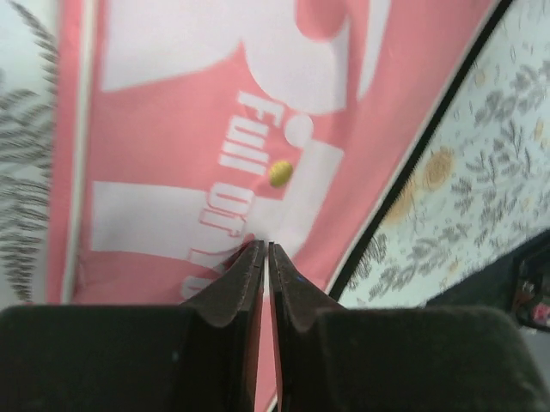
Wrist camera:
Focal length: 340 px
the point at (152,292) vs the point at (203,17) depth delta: 1.0 inches
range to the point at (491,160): 10.1 inches
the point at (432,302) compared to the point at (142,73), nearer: the point at (142,73)
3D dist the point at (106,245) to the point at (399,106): 6.5 inches
